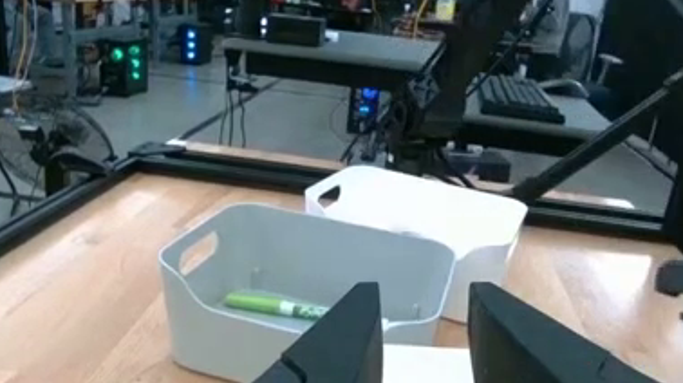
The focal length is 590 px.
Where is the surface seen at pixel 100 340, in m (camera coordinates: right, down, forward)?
(-0.177, 0.110, 0.434)

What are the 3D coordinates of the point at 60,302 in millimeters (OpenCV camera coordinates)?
(-225, 90, 475)

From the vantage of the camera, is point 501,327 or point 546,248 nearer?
point 501,327

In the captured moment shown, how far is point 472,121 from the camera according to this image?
107.8 centimetres

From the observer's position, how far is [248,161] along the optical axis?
2.704 feet

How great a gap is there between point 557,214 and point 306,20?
25.67 inches

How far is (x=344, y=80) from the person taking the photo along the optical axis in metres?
1.131

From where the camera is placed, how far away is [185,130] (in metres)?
3.393

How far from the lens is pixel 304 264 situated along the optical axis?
0.489 metres

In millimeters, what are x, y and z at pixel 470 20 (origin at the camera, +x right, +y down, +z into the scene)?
(141, -186, 634)

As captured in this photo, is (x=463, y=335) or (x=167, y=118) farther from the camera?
(x=167, y=118)

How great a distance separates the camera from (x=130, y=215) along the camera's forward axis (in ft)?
2.124

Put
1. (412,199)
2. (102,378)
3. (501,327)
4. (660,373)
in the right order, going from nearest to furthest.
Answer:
(501,327) → (102,378) → (660,373) → (412,199)

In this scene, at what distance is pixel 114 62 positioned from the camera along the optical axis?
4.047 m

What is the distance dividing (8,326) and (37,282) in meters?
0.066

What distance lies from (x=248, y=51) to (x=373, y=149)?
474 millimetres

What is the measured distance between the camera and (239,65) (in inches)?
47.06

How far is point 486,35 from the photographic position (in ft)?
2.081

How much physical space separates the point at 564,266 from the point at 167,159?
0.524 metres

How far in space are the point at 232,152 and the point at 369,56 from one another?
0.377 meters

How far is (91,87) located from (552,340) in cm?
438.3

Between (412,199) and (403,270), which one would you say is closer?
(403,270)

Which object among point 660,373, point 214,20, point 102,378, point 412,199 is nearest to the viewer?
point 102,378
